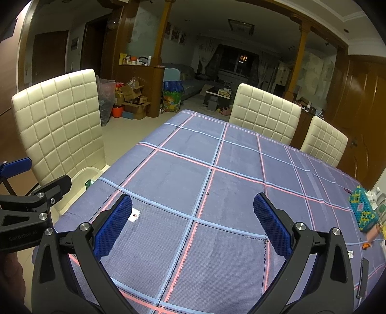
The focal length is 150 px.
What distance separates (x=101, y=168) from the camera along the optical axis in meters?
0.677

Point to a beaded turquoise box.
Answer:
(362, 209)

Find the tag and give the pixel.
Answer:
(134, 216)

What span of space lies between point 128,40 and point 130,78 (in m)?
0.780

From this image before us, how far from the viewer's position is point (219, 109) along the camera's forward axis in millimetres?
3318

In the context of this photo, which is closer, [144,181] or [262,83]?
[144,181]

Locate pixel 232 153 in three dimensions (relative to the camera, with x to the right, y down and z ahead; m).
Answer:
(0.122, -0.004, 0.453)

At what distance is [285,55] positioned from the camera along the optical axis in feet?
11.305

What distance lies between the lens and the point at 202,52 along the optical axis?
15.770 ft

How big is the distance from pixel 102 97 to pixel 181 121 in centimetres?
189.2

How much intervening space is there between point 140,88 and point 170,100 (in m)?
0.622

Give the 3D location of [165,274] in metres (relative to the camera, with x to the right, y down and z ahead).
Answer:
(-0.039, 0.168, 0.158)

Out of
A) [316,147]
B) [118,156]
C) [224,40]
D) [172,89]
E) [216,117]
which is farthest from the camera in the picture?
[224,40]

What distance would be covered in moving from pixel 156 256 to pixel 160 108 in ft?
8.828

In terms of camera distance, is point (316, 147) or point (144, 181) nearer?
point (144, 181)

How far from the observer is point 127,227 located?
20.6cm

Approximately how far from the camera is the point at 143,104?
2.161 meters

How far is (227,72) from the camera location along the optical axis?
511.3cm

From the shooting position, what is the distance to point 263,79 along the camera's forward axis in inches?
181.24
